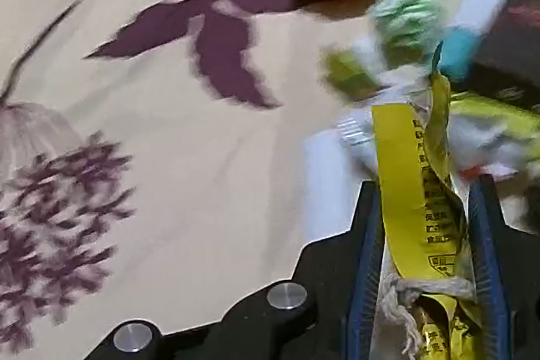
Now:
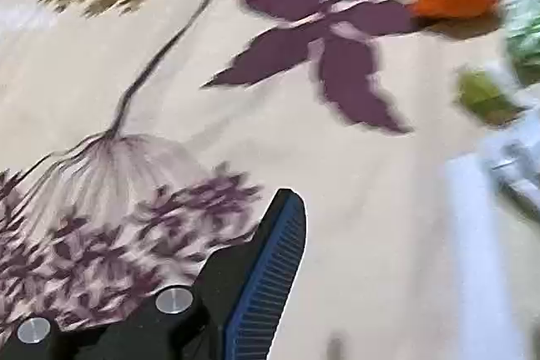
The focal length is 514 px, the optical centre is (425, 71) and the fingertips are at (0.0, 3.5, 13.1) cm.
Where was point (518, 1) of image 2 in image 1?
out of view
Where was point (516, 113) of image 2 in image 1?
[376, 91]
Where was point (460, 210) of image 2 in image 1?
[316, 185]
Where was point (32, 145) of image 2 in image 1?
out of view
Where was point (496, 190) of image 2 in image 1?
[352, 166]
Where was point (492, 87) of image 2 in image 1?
[356, 65]
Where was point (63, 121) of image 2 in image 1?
out of view
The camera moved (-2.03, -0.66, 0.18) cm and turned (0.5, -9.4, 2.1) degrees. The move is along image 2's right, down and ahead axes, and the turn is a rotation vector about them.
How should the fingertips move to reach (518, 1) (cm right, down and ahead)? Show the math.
Match in image 1: out of view, so can't triangulate
Depth: about 22.4 cm
Right of the camera = (x - centre x) * depth / focal length = (518 - 425) * 22.4 / 514 = 4.1 cm
Down from the camera = (y - centre y) * depth / focal length = (1 - 71) * 22.4 / 514 = -3.1 cm
Offset = (right, down, depth) - fingertips = (4.1, -3.1, 22.4) - (0.0, 3.5, 13.1) = (4.1, -6.6, 9.3) cm
Between the fingers? no
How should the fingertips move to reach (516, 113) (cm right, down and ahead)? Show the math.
Match in image 1: (376, 91)
Lens distortion: small
Without the rotation = (376, 91) rotated by (-0.5, 9.4, -2.1) degrees = (461, 96)
Parallax in x = 461 - 516 = -55 px
Pixels from centre = 461 - 425 = 36 px
Depth = (focal length * move right - pixels from centre * move ahead) / parallax = (514 * (-2.03) - 36 * 0.18) / (-55) = (-1043.42 - 6.48) / (-55) = -1049.9 / (-55) = 19.1 cm
Right of the camera = (x - centre x) * depth / focal length = (516 - 425) * 19.1 / 514 = 3.4 cm
Down from the camera = (y - centre y) * depth / focal length = (113 - 71) * 19.1 / 514 = 1.6 cm
Offset = (right, down, depth) - fingertips = (3.4, 1.6, 19.1) - (0.0, 3.5, 13.1) = (3.4, -1.9, 6.0) cm
Between the fingers? no
